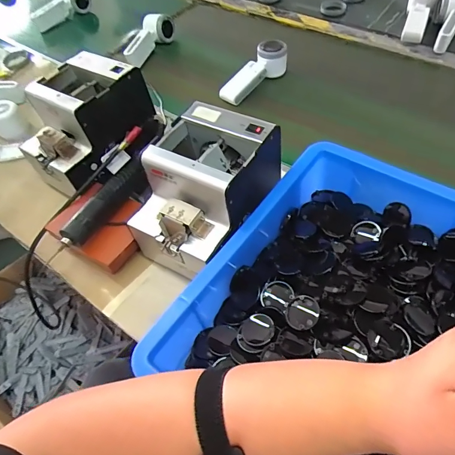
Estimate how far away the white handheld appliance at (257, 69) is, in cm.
73.3
